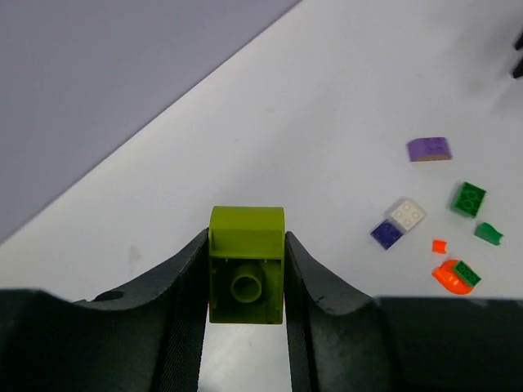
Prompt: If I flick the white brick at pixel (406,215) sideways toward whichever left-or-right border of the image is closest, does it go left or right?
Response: right

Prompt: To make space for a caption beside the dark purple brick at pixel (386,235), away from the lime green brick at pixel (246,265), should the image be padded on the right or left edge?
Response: right

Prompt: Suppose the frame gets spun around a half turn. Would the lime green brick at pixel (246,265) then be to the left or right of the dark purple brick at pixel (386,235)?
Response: right

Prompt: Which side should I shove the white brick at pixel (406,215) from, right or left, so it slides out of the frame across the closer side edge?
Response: left

